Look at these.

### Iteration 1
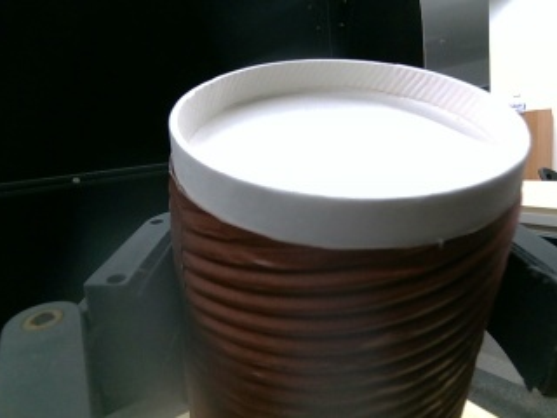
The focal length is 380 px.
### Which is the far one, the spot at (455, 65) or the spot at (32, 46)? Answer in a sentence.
Of the spot at (455, 65) and the spot at (32, 46), the one with the larger depth is the spot at (455, 65).


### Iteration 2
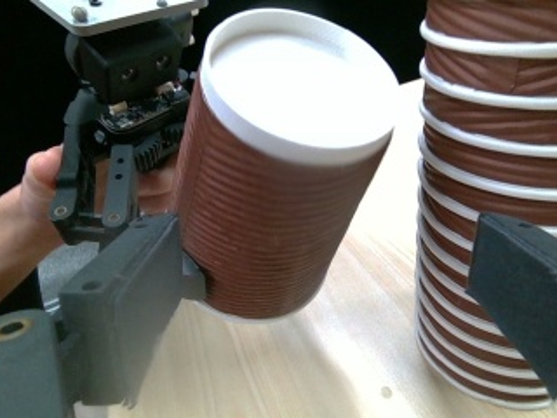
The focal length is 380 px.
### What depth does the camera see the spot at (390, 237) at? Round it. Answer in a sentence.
In this image, the depth of the spot at (390, 237) is roughly 31 centimeters.

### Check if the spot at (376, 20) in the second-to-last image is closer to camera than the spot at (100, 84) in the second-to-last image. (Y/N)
N

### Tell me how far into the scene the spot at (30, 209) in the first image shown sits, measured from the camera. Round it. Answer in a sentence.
Relative to the camera, the spot at (30, 209) in the first image shown sits at a depth of 113 centimeters.

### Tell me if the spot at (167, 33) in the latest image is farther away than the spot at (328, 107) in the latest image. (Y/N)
Y

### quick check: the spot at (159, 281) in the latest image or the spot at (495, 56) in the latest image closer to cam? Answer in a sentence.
Of the spot at (159, 281) in the latest image and the spot at (495, 56) in the latest image, the shallower in depth is the spot at (159, 281) in the latest image.

